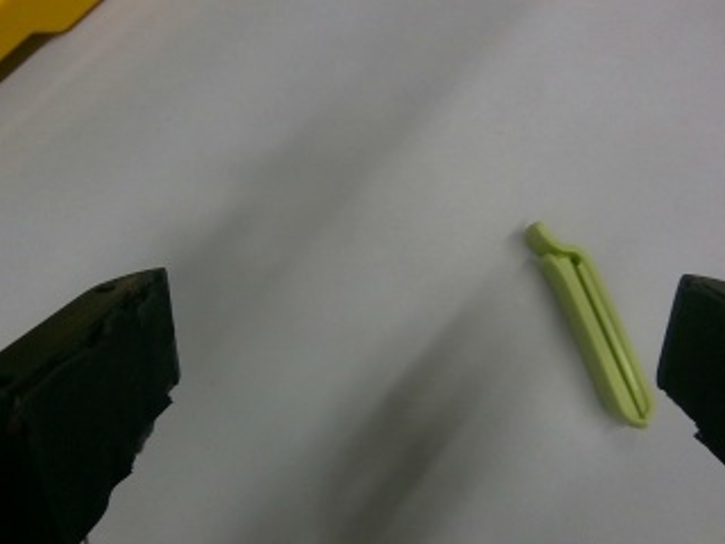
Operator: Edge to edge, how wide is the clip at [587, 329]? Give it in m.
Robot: The clip at [587, 329]: about 0.014 metres.
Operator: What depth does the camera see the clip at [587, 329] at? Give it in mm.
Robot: That's 144 millimetres.
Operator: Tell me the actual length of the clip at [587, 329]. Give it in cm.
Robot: I make the clip at [587, 329] about 6.1 centimetres.
